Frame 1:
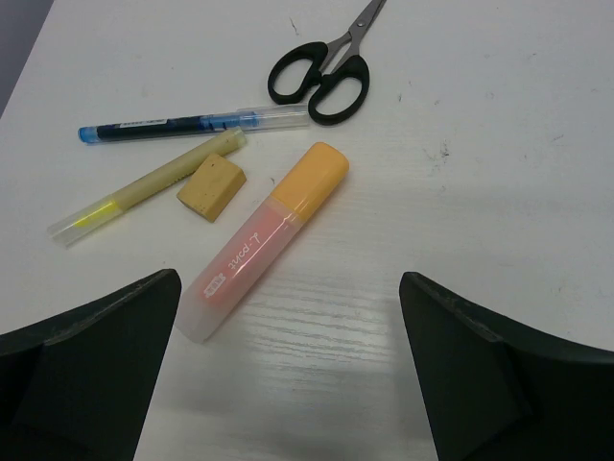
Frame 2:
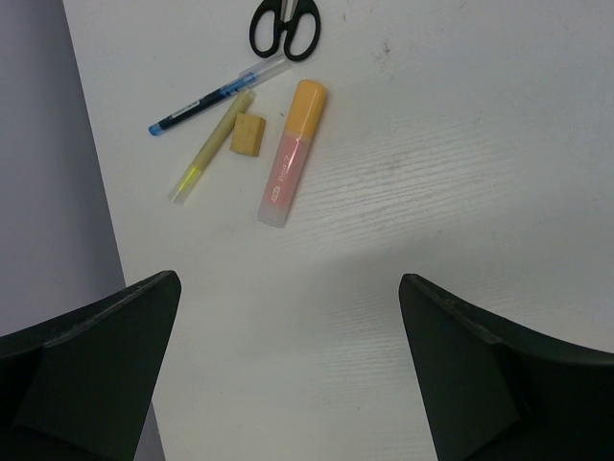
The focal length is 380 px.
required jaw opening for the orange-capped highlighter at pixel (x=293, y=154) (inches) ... 1.0
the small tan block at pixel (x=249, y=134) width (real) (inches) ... 1.0
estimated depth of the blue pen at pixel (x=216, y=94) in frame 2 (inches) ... 12.6
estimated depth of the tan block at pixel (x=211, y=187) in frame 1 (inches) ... 7.9
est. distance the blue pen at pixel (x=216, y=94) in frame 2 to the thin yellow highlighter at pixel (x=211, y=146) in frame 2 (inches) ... 1.8
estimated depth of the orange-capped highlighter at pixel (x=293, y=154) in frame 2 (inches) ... 11.7
